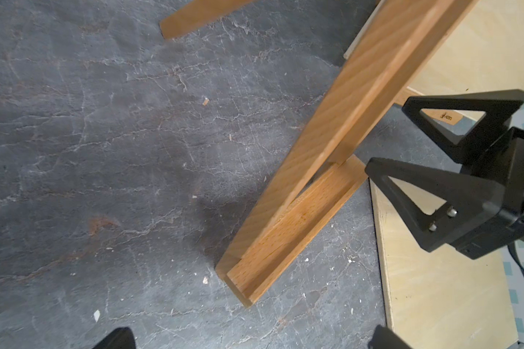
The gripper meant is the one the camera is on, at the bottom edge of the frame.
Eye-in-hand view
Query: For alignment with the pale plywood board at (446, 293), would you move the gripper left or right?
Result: Easy: right.
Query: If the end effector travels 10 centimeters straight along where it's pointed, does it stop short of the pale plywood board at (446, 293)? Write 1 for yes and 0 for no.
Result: 1
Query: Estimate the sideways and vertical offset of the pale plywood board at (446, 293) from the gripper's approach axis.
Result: It's 31.2 centimeters to the right and 20.9 centimeters down.
